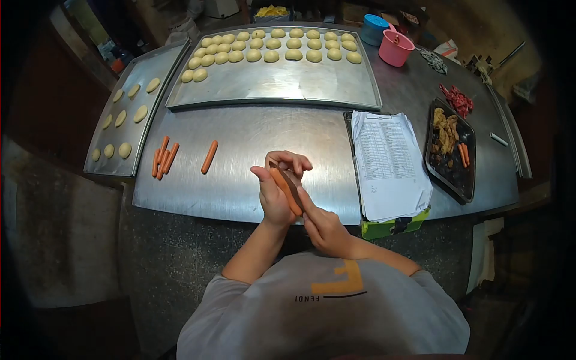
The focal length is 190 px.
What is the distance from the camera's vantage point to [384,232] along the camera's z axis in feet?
1.298

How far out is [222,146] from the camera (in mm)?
482

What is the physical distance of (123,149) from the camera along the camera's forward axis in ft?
1.595

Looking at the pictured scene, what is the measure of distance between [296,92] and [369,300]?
537 mm

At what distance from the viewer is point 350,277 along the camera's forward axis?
223mm

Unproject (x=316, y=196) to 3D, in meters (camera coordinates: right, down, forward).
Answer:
(0.080, 0.050, 0.434)

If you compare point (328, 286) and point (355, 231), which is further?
point (355, 231)

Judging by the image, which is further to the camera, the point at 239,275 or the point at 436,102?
the point at 436,102

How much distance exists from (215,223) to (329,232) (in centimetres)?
126.0

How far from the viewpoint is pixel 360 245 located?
29.9cm

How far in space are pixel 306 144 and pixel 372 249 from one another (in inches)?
11.80

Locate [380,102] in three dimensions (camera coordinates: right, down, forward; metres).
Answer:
(0.297, -0.224, 0.478)

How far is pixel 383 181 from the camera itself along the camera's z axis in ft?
1.382

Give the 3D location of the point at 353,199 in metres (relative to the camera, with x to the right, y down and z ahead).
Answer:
(0.170, 0.059, 0.424)

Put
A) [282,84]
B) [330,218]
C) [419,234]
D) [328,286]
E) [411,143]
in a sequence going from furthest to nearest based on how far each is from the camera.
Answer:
[419,234], [282,84], [411,143], [330,218], [328,286]

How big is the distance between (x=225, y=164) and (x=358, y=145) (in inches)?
13.77

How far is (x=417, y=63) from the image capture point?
0.573 m

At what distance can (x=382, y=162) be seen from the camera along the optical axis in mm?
435

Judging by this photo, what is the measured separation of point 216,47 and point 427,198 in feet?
3.006

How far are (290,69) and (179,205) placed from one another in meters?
0.552

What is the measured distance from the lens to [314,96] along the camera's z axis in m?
0.510

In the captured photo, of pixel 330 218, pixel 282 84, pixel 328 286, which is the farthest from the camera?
pixel 282 84

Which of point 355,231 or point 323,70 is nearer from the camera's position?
point 355,231
